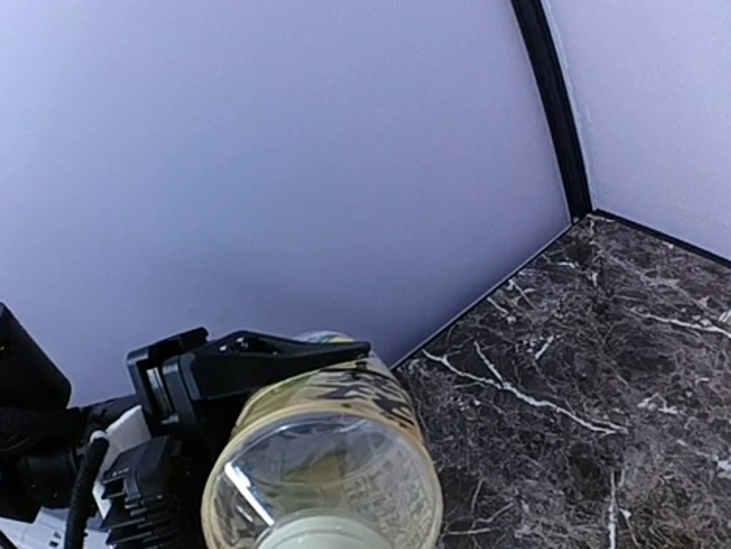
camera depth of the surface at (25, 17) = 15in
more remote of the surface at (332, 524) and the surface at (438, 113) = the surface at (438, 113)
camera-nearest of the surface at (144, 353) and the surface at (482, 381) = the surface at (144, 353)
